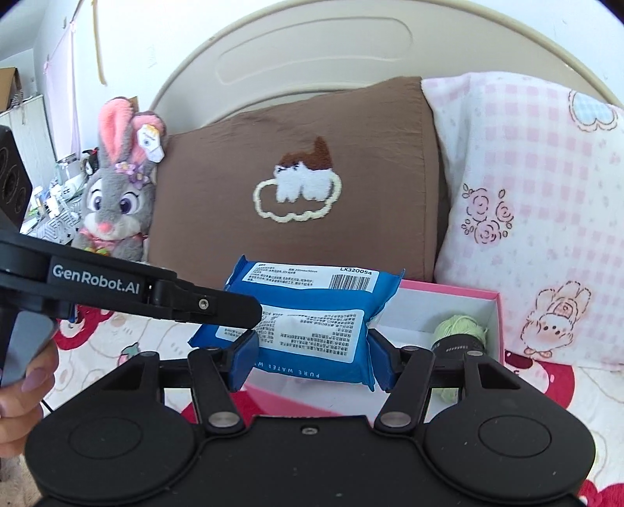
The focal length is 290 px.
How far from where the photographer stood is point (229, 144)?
491mm

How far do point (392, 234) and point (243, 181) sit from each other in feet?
0.85

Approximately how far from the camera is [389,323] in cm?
44.5

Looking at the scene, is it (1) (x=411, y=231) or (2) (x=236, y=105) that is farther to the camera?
(2) (x=236, y=105)

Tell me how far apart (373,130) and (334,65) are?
0.547 feet

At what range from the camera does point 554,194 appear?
240 mm

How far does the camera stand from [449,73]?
30.5cm

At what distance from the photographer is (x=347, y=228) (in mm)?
389

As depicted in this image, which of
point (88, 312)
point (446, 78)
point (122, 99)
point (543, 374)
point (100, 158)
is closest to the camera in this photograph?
point (446, 78)

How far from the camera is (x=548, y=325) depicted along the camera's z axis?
303 mm

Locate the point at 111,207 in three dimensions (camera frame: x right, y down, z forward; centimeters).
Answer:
(-43.7, -13.8, 52.3)

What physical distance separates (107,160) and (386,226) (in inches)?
24.43

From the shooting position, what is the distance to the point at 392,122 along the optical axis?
32.3cm

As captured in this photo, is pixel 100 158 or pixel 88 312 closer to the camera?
pixel 100 158

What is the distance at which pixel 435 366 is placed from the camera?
0.280 ft

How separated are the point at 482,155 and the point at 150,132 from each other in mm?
617

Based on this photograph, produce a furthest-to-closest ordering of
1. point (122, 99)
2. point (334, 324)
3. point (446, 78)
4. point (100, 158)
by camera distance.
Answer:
point (100, 158) → point (122, 99) → point (446, 78) → point (334, 324)

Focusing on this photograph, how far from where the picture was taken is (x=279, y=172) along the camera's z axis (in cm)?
41.9

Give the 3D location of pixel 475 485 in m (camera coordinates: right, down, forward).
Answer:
(0.029, 0.038, 0.034)

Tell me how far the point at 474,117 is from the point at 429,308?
265 millimetres

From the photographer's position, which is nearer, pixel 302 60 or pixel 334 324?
pixel 334 324

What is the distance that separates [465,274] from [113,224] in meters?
0.68

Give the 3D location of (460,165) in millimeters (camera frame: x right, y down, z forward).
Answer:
(197, -136, 323)
